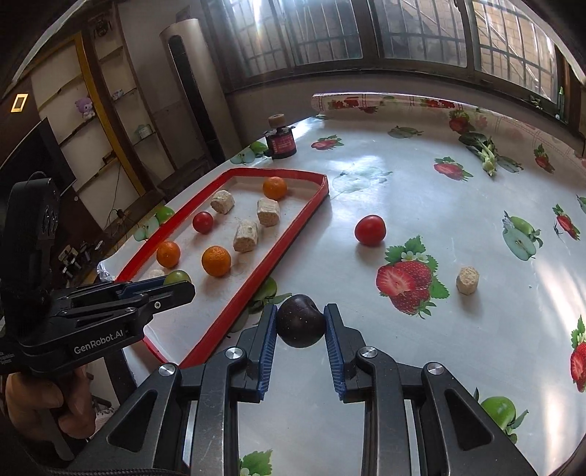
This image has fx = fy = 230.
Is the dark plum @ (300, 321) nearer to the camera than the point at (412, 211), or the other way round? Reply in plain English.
Going with the dark plum @ (300, 321).

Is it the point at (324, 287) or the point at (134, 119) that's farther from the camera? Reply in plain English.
The point at (134, 119), it's more distant.

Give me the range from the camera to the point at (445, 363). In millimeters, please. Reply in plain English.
I'd say 138 millimetres.

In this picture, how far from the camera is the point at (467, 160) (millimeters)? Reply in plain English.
Depth: 324 millimetres.

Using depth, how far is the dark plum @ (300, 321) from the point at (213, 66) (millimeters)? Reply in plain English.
Around 2170 millimetres.

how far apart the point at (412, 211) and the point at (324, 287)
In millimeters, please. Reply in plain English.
154 millimetres or so.

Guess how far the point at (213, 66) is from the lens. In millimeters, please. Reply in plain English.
Roughly 1339 millimetres.

